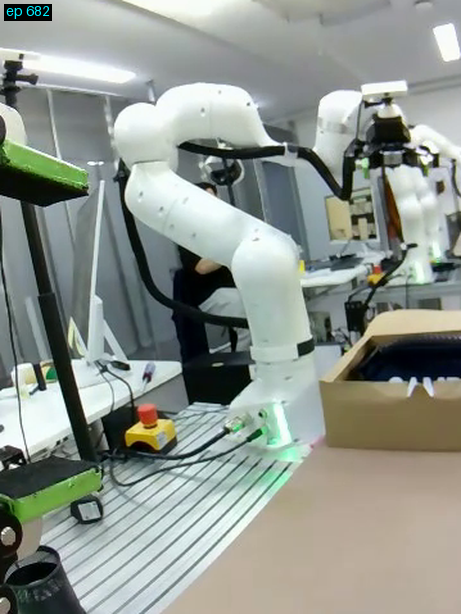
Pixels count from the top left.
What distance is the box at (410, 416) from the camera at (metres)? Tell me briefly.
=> 0.48 m from the camera.
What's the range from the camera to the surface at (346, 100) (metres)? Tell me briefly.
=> About 0.78 m.
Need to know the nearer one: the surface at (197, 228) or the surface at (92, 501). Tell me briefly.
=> The surface at (92, 501).
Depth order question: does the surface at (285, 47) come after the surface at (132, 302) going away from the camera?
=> nope
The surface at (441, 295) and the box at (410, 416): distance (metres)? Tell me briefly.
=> I'd say 1.93 m.
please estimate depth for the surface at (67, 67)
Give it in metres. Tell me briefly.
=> Maybe 2.90 m.
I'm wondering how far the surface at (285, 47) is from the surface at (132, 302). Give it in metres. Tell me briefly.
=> It's about 2.53 m.
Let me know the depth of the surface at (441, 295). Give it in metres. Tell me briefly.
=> The camera is 2.19 m from the surface at (441, 295).
